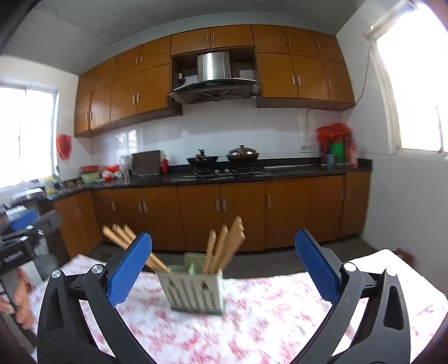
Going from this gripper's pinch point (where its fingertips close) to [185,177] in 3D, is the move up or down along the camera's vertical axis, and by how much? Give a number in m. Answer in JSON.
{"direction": "up", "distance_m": 0.083}

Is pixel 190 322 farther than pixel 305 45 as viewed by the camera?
No

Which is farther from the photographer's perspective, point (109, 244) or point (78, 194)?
point (109, 244)

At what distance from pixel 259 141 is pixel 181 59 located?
4.342 feet

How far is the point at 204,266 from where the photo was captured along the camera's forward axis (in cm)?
26.8

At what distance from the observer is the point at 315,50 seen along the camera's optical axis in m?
1.31

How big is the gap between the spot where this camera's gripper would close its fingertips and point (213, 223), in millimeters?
1417

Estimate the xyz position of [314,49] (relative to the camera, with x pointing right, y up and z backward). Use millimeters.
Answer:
(1023, 1491, -1309)

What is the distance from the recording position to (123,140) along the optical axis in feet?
6.77

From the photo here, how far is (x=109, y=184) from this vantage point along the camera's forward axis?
1650mm

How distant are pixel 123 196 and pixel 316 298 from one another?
175.8cm

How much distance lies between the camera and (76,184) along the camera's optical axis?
1763 mm

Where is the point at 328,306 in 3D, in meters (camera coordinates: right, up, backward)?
(0.248, -0.295, -0.272)

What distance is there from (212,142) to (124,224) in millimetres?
1350

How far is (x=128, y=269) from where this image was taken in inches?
3.02

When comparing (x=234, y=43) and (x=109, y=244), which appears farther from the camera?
(x=109, y=244)

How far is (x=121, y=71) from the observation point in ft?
4.97

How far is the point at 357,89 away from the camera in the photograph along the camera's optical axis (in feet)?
4.14

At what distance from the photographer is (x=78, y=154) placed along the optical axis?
1.85 metres

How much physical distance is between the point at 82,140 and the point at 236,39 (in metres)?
2.51

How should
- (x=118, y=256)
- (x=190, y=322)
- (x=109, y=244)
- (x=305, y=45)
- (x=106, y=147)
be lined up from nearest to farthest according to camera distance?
(x=118, y=256) → (x=190, y=322) → (x=305, y=45) → (x=109, y=244) → (x=106, y=147)

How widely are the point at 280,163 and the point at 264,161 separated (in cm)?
18.5

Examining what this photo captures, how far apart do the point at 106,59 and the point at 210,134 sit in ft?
6.42

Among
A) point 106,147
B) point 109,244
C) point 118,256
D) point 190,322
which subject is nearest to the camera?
point 118,256

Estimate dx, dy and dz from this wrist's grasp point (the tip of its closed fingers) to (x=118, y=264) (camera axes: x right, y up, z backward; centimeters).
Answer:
(-5.6, -0.7, 5.9)

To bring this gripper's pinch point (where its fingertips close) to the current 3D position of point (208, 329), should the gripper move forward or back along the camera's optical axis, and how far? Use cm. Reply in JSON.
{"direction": "forward", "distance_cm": 13.6}

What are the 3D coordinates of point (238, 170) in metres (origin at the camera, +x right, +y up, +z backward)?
(0.143, 0.110, -1.635)
